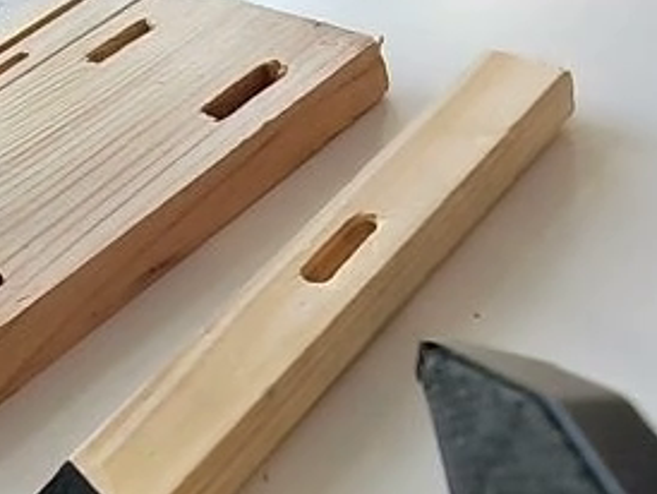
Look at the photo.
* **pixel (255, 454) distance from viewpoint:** 7 inches
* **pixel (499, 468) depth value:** 3 inches
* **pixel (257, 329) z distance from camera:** 7 inches
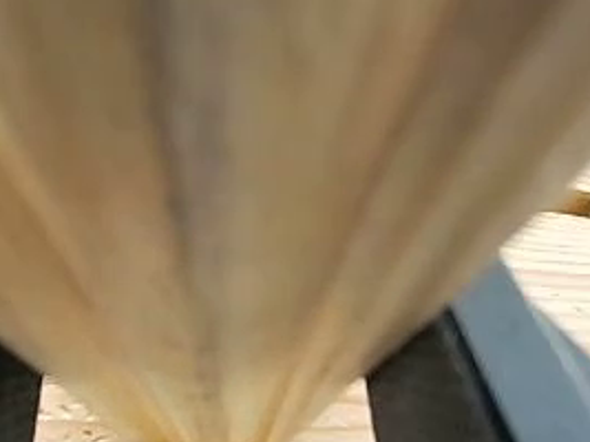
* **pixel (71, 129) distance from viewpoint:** 2 inches
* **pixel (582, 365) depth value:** 3 inches
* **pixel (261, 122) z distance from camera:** 2 inches
